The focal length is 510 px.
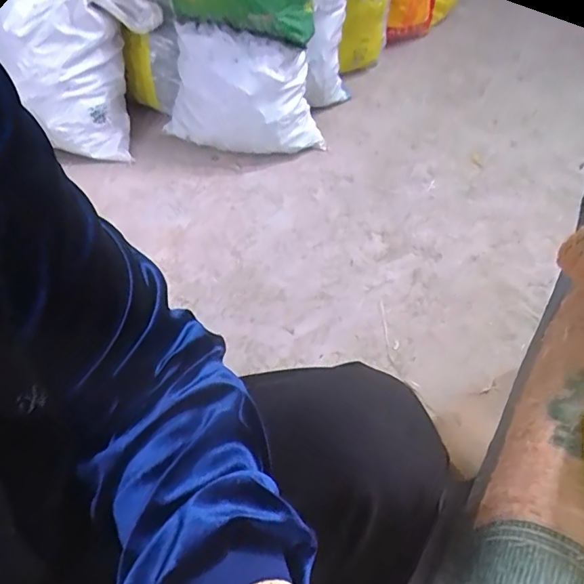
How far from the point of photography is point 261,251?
1114mm

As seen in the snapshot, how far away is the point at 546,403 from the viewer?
1.250 ft

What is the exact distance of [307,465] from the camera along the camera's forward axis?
1.079 feet

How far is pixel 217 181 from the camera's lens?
4.214 ft

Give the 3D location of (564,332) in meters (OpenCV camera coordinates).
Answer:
(0.245, 0.036, 0.458)

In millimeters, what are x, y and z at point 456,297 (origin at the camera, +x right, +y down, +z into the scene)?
(358, 13, 1107)

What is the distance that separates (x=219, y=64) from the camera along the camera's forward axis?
1.141 m

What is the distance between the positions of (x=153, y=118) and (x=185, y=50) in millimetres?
248

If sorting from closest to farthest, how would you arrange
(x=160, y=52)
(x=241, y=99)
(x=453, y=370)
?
(x=453, y=370)
(x=241, y=99)
(x=160, y=52)

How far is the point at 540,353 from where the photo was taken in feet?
1.522

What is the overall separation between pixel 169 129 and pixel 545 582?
130.5 centimetres

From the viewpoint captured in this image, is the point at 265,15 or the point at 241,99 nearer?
the point at 265,15

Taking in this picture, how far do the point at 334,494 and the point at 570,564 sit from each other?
13.7cm

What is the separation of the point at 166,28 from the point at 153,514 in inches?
47.84

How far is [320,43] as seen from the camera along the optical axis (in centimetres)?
127.6

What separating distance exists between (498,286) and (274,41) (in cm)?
72.9

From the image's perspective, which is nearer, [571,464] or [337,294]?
[571,464]

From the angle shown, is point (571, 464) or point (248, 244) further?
point (248, 244)

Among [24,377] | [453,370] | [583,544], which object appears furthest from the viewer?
[453,370]

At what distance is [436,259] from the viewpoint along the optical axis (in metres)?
1.130

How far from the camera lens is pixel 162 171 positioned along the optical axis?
1.287m

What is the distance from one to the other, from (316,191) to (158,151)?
0.423m

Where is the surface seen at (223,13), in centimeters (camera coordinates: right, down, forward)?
(-14.5, -58.8, 107.2)
